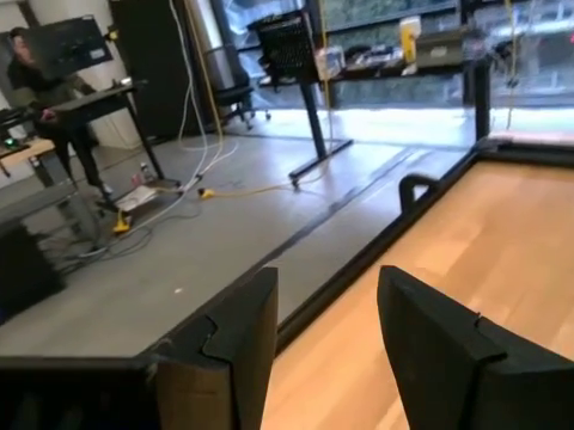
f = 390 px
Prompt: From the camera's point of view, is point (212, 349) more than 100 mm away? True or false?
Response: false

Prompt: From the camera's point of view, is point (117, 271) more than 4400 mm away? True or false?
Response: false

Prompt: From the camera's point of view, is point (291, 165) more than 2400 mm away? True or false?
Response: true

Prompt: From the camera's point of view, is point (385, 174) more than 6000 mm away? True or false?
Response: false

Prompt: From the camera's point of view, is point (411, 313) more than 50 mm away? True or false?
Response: true

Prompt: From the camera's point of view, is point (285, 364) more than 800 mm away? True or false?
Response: false

